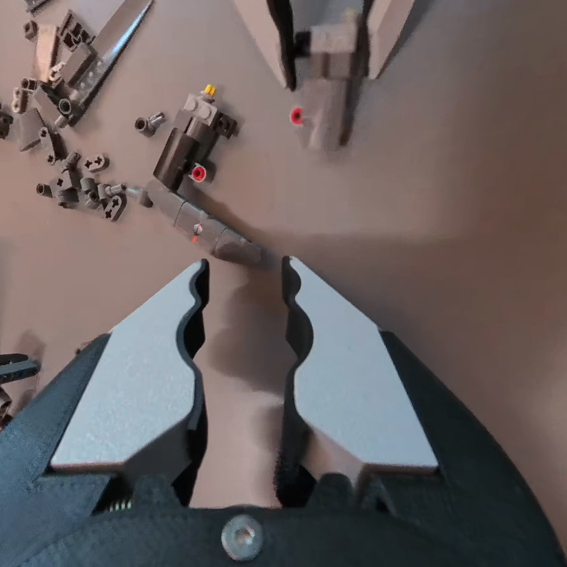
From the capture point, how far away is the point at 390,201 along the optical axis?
0.475 feet

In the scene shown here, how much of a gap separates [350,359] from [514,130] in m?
0.108

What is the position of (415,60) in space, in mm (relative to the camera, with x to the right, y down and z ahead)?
(49, -85, 143)

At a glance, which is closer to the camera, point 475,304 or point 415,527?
point 415,527

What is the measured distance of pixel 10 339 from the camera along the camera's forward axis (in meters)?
0.207

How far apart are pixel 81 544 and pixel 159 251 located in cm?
14.7

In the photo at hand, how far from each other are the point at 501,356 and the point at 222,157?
143 millimetres

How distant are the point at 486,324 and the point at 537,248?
0.031m

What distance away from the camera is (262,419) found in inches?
6.22

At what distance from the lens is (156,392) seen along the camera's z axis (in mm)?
72

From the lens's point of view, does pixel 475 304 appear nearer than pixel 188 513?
No

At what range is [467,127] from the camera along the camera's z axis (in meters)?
0.138

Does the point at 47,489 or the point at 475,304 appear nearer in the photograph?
the point at 47,489

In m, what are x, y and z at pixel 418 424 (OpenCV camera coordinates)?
(0.026, 0.029, 0.071)

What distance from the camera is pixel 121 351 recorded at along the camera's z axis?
0.082 metres

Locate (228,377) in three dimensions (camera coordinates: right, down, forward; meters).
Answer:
(-0.028, 0.046, 0.163)

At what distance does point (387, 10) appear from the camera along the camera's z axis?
11.7 centimetres

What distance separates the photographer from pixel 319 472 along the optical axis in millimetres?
70

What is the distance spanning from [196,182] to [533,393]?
0.534ft

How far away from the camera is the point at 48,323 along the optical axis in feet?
0.647

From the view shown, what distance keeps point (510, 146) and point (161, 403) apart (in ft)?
0.471
